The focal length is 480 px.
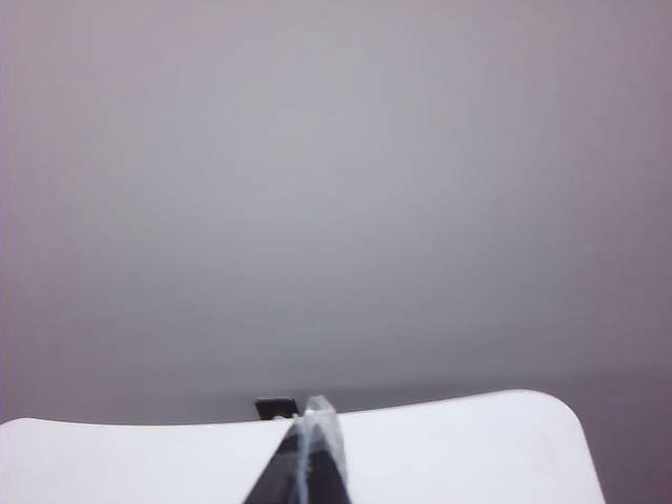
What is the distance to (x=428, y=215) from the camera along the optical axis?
726 millimetres

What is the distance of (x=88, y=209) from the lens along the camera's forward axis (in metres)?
0.87

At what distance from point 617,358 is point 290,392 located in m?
0.58

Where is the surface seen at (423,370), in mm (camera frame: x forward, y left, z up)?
(854, -156, -210)

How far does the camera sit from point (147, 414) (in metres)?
1.09

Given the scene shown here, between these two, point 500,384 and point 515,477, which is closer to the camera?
point 515,477

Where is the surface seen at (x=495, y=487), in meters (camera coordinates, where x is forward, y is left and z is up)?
(0.382, -0.127, -0.187)

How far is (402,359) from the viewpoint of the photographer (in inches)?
33.68

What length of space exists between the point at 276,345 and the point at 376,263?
271mm

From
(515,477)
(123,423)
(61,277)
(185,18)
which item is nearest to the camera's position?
(515,477)

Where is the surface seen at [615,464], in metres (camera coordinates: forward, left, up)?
(0.846, -0.493, -0.375)

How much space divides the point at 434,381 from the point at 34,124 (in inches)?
31.95

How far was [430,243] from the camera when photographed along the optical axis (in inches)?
29.31

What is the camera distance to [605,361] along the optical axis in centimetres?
76.2

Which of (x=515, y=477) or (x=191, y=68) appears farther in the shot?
(x=191, y=68)

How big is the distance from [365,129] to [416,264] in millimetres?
226

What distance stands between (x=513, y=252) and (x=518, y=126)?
0.19 m

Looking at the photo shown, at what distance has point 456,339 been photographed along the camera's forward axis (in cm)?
81.0

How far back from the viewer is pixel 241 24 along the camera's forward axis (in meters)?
0.66

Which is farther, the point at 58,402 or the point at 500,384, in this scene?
the point at 58,402

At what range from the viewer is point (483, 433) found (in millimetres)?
435

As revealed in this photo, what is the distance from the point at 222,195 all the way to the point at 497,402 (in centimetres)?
53.0

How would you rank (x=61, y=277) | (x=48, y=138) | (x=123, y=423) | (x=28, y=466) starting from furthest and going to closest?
(x=123, y=423), (x=61, y=277), (x=48, y=138), (x=28, y=466)
